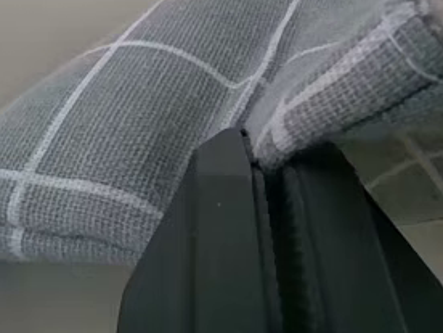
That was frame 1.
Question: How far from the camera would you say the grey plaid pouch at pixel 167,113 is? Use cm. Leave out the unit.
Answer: 11.9

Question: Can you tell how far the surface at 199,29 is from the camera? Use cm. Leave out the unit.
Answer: 13.4

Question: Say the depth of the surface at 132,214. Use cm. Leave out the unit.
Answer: 10.7

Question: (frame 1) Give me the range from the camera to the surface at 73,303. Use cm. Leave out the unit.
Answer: 12.4

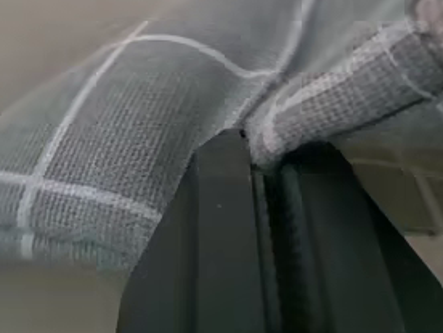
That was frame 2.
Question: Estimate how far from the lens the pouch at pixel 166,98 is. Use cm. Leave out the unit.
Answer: 11.2

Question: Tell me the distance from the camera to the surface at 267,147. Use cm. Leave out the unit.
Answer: 8.0

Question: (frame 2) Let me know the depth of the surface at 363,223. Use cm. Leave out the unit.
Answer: 7.0

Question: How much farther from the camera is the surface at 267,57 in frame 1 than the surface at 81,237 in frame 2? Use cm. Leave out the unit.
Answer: 2.2

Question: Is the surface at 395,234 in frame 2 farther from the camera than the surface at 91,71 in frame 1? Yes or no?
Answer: No

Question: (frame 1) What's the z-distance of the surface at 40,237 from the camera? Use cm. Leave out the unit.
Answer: 11.2

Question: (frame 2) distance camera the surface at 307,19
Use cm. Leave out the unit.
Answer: 12.2

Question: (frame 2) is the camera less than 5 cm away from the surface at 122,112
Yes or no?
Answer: No

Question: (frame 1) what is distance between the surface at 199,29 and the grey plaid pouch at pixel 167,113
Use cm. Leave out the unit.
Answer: 2.5

